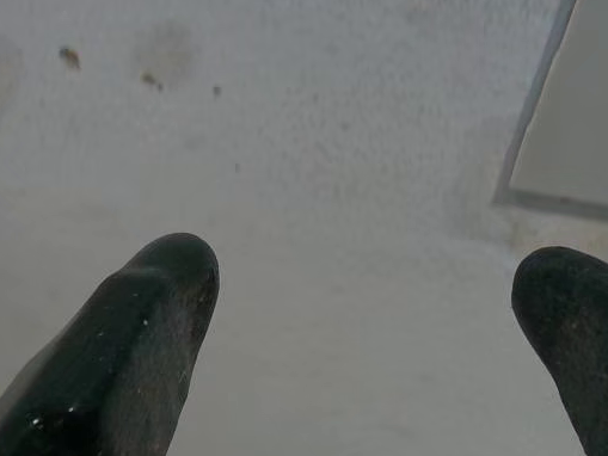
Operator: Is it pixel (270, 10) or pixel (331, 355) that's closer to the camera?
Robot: pixel (270, 10)
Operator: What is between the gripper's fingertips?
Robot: Only the bare, pale grey surface.
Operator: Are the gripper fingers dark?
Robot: Yes, both gripper fingers are dark.
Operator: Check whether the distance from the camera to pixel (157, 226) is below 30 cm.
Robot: yep
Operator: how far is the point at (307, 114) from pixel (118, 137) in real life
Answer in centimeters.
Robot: 8.7 cm
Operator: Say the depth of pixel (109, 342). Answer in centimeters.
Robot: 6.5 cm
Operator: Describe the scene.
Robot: Two dark, rounded gripper fingers reach in from the bottom of the view over a pale grey surface. The surface has a few small brownish spots and faint stains at the upper left. Part of a flat, light-coloured panel with a straight edge shows at the upper right.
